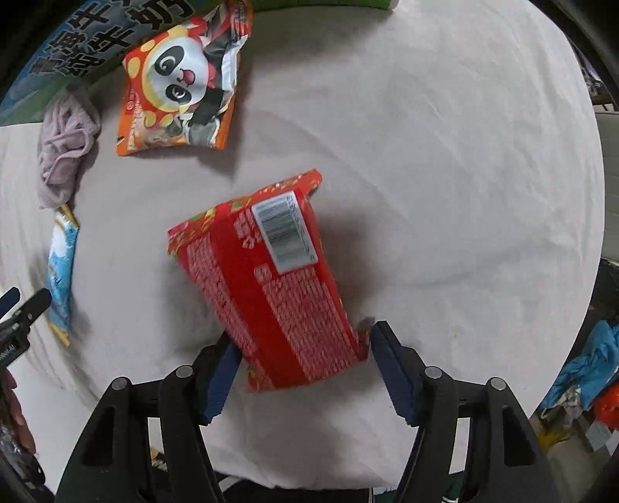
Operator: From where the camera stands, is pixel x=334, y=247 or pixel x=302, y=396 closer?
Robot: Pixel x=334, y=247
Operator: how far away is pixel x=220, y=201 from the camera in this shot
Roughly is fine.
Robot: 10 cm
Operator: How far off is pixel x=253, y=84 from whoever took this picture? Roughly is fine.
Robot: 9 cm
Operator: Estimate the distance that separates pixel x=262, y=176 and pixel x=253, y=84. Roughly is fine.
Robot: 5 cm
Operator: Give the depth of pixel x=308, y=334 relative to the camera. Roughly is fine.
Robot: 9 cm
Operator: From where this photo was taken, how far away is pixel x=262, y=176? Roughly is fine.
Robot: 10 cm
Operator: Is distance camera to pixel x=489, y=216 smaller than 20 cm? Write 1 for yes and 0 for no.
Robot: 1
